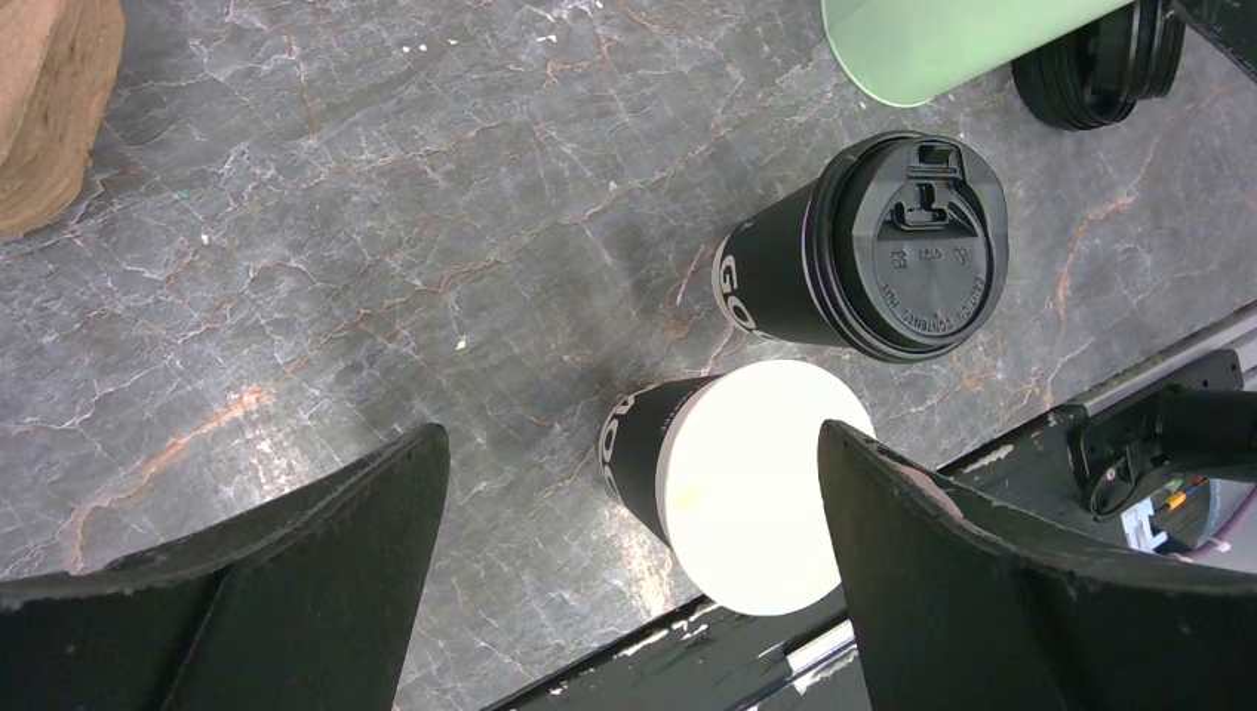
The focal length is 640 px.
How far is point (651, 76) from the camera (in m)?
0.324
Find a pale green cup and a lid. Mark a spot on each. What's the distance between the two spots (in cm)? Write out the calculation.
Pale green cup: at (913, 45), depth: about 33.1 cm
Lid: at (918, 236), depth: about 23.7 cm
Gap across the image: about 12.4 cm
Depth gap = 33.1 - 23.7 = 9.4 cm
Straight-line distance = sqrt(gap across the image^2 + depth gap^2) = sqrt(12.4^2 + 9.4^2) = 15.6 cm
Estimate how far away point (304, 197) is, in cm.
26.4
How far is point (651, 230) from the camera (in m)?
0.323
